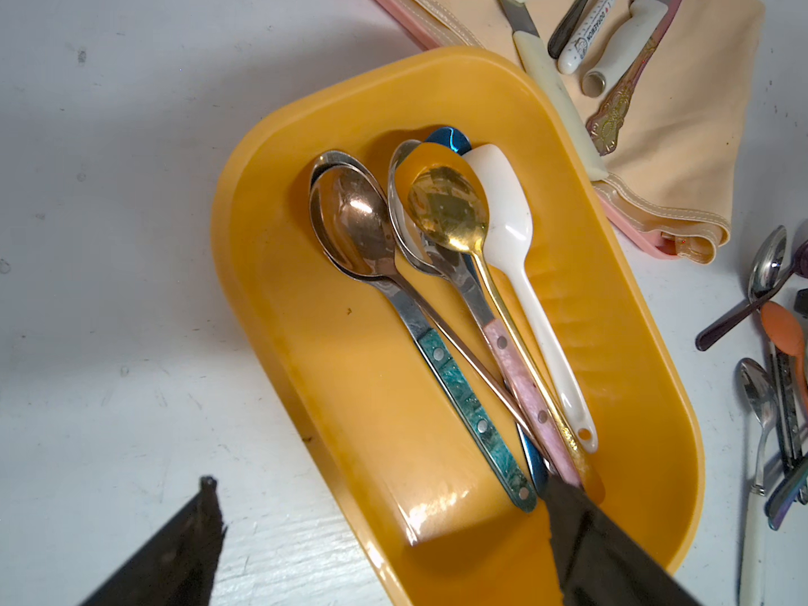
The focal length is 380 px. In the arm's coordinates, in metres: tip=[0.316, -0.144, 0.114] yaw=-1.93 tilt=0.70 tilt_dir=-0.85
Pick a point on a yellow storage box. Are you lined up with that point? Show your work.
Yellow storage box: at (327, 365)
Where the gripper would land if lowered vertically: (309, 422)
Gap right in the picture ≈ 0.008 m
Gap up in the picture ≈ 0.025 m
Picture right, in the arm's axes = (cos(yaw), sin(yaw)) = (cos(-1.93), sin(-1.93)) = (-0.352, -0.936)
Picture up, in the arm's axes = (-sin(yaw), cos(yaw)) = (0.936, -0.352)
Move = gap right * picture right + gap up * picture up = 0.008 * (-0.352, -0.936) + 0.025 * (0.936, -0.352) = (0.021, -0.016) m
Target = tip + move = (0.316, -0.144) + (0.021, -0.016) = (0.337, -0.160) m
Length of the move = sqrt(0.021^2 + (-0.016)^2) = 0.026 m
Lined up (within 0.02 m)? 0.026 >= 0.02, so no
